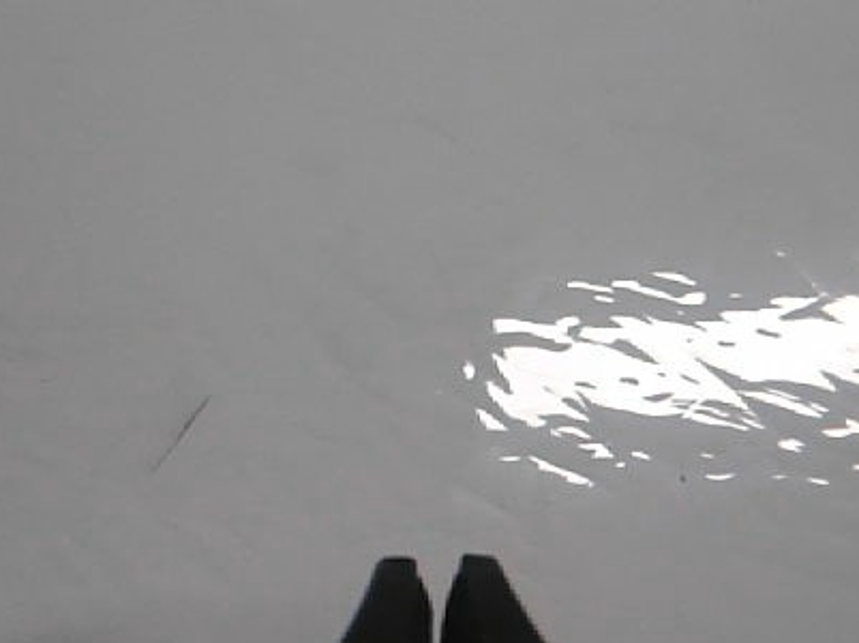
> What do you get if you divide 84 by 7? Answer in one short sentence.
84 divided by 7 is 12.
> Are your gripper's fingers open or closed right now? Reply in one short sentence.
They are nearly closed, with only a narrow gap between the tips.
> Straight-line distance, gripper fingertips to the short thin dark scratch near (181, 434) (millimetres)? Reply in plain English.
Measured from the fingertips, the short thin dark scratch near (181, 434) is 94 millimetres away.
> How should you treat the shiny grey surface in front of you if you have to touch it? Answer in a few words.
Touch lightly and avoid scraping it.
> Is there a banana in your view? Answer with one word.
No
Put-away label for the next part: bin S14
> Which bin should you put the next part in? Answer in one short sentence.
The next part goes in bin S14.
